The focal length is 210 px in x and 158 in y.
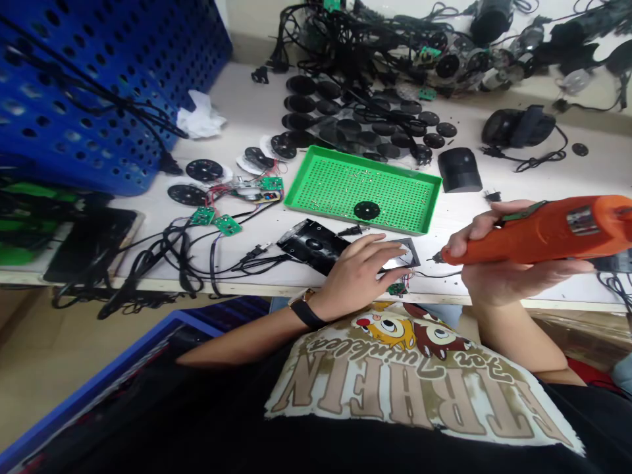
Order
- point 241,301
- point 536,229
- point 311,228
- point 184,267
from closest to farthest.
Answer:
point 536,229 → point 311,228 → point 184,267 → point 241,301

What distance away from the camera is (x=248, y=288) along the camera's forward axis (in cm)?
37.8

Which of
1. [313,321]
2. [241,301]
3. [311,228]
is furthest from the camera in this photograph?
[241,301]

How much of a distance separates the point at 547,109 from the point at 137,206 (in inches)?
34.55

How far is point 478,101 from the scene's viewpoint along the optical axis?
0.398 m

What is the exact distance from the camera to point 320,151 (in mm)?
383

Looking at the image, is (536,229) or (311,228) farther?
(311,228)

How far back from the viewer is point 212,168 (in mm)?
379

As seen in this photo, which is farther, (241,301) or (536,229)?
(241,301)

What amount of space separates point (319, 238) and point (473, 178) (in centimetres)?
32.0

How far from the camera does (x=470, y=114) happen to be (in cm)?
39.4

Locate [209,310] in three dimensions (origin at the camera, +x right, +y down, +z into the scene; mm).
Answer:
(-321, 313, 808)

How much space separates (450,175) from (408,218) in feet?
0.455

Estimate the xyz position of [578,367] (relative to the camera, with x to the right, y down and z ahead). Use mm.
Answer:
(887, 606, 497)

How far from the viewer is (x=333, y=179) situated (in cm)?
39.0

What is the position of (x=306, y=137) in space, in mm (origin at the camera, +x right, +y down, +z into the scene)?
(-13, -245, 422)

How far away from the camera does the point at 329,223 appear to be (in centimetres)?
37.7

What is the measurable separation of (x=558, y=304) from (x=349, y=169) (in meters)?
0.526

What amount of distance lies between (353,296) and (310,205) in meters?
0.221

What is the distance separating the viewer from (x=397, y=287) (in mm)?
329

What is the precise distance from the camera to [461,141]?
385mm

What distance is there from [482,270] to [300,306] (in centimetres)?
21.4

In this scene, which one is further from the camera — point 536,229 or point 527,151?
point 527,151
